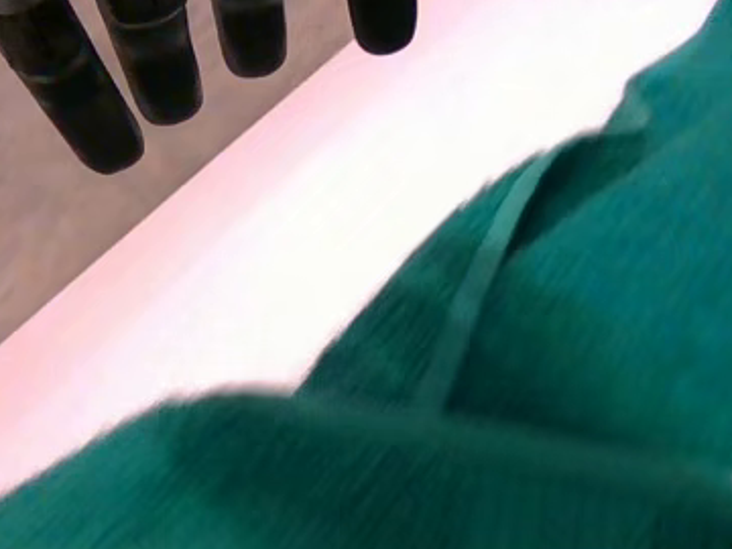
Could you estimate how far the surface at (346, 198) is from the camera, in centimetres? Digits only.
49.0
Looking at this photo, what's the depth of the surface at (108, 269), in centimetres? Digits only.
59.5
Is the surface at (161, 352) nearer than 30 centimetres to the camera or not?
no
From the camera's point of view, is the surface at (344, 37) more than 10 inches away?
yes
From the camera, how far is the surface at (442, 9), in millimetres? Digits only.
653
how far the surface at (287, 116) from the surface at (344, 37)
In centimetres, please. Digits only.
13.4
